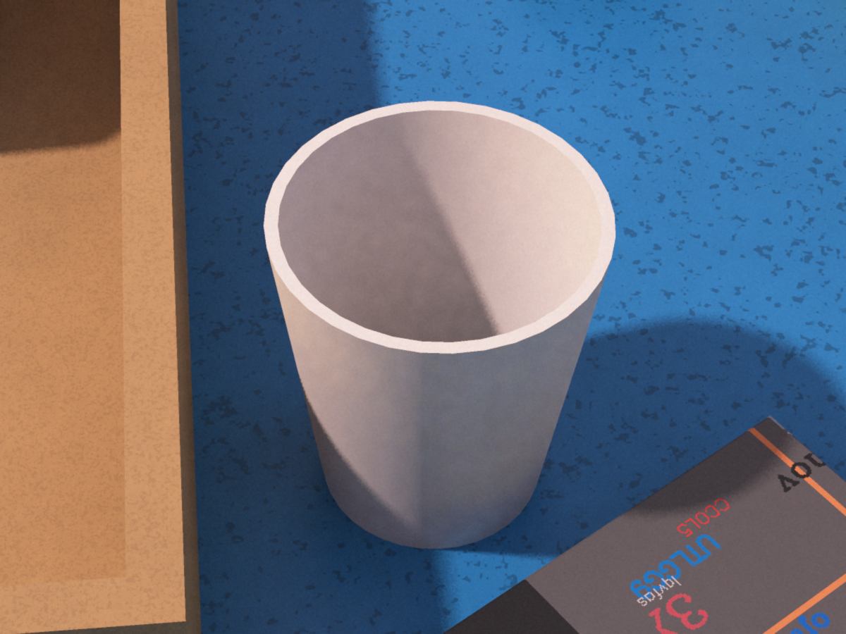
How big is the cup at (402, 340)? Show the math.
True size ≈ 10.3 cm
Endpoints: (345, 513), (480, 106)
Size in the image = √((480 − 345)² + (513 − 106)²) = 429 px
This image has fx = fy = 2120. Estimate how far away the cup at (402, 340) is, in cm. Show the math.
Distance = focal length × true size / size in the image = 2120 × 10.3 / 429 = 50.9 cm
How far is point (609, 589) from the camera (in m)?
0.469
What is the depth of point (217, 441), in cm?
52.5
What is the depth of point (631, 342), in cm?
54.9
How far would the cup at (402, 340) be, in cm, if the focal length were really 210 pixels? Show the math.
Distance = focal length × true size / size in the image = 210 × 10.3 / 429 = 5.0 cm
